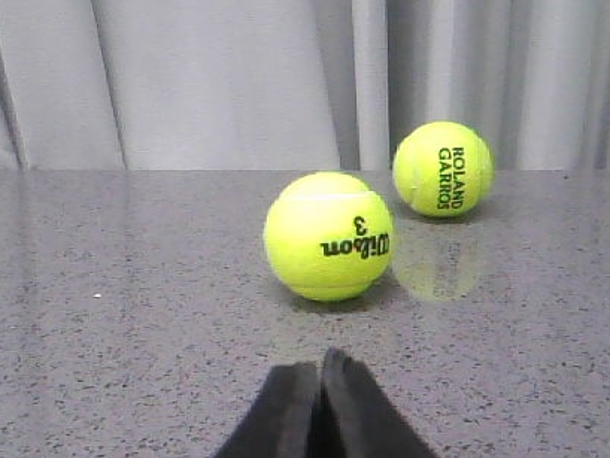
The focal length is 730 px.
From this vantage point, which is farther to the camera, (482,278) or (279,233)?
(482,278)

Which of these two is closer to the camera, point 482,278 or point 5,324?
point 5,324

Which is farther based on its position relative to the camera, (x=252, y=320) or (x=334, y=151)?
(x=334, y=151)

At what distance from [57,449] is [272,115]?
42.0 centimetres

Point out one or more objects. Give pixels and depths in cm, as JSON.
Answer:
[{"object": "Wilson ball", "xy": [328, 236], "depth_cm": 36.0}]

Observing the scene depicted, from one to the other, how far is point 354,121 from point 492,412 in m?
0.406

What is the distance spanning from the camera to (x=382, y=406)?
0.100 metres

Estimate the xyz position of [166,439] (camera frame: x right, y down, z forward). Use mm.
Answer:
(-53, 81, 282)

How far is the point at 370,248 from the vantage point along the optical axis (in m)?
0.368

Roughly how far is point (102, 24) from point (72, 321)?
34.1 centimetres

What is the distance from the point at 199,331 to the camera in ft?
1.205

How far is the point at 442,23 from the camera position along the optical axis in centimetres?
60.9

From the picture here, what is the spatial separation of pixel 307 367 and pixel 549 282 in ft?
1.064

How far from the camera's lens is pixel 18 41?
2.098ft

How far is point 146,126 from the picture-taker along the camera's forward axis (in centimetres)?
66.8

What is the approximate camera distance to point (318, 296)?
379 mm

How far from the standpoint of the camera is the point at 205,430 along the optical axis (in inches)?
11.27

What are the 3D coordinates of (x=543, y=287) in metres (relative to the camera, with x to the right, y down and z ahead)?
(0.133, 0.032, 0.406)
